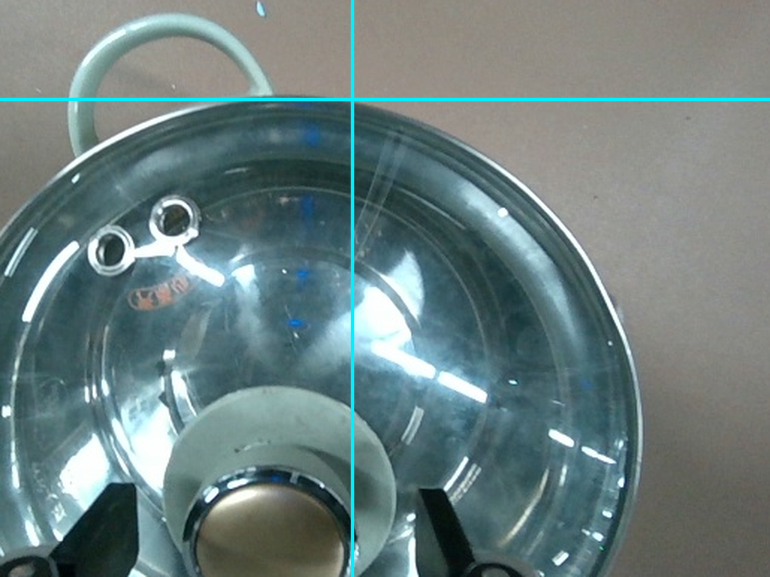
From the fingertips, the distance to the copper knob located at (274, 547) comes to 2.0 centimetres.
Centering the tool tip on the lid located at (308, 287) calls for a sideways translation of 0.8 centimetres right.
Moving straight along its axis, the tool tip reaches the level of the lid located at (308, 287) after 8.5 centimetres.
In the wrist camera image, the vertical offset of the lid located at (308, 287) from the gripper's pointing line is 6.4 centimetres up.
